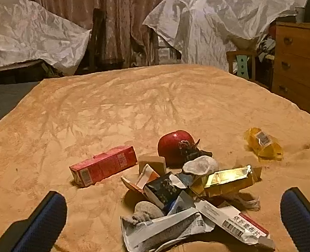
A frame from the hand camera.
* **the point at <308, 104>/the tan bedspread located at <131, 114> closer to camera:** tan bedspread located at <131, 114>
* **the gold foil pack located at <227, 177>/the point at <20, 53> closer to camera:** gold foil pack located at <227, 177>
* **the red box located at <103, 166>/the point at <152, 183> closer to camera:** point at <152, 183>
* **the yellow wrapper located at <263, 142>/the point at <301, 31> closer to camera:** yellow wrapper located at <263, 142>
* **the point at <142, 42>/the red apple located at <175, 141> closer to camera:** red apple located at <175, 141>
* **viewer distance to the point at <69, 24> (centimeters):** 237.2
